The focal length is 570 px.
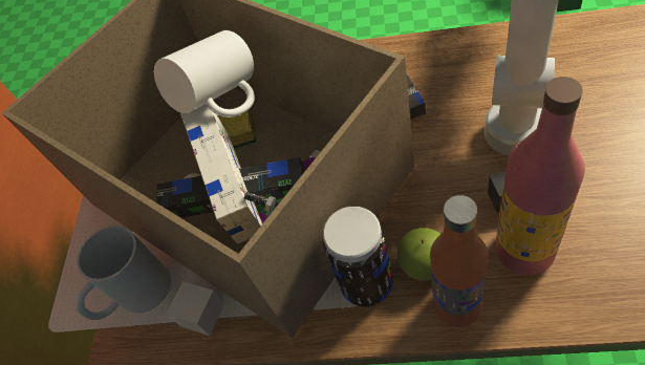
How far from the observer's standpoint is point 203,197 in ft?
2.441

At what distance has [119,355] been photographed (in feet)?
2.464

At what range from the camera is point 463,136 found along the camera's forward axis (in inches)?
33.09

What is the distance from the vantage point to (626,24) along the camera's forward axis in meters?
0.903

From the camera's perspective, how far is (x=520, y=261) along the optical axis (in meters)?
0.681

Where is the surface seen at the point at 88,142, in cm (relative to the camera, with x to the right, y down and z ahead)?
(-33.7, -5.8, 83.4)

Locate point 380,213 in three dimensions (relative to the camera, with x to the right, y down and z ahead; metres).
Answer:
(0.081, 0.043, 0.792)

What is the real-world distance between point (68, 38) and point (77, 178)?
181.6 centimetres

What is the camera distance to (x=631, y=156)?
0.770 metres

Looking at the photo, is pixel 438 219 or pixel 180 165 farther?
pixel 180 165

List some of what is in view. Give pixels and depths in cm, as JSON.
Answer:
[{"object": "bottle", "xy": [541, 184], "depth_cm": 54.9}, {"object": "jar", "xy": [358, 255], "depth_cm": 60.7}, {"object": "box", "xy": [221, 174], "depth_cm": 68.6}, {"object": "mug", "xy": [127, 284], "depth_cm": 71.4}]

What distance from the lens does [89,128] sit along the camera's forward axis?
0.826m

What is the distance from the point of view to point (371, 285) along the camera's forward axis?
0.668 m

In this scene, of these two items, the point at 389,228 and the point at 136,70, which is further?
the point at 136,70

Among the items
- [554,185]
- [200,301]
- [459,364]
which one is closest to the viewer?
[554,185]

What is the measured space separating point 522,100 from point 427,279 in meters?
0.259

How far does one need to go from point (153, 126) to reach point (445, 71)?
47.9 centimetres

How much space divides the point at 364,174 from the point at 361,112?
0.101 m
